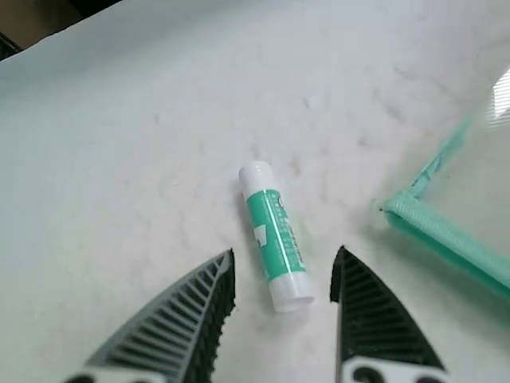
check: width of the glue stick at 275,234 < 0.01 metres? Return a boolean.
false
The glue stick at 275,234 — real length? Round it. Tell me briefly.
The object referred to as the glue stick at 275,234 is roughly 0.09 metres long.
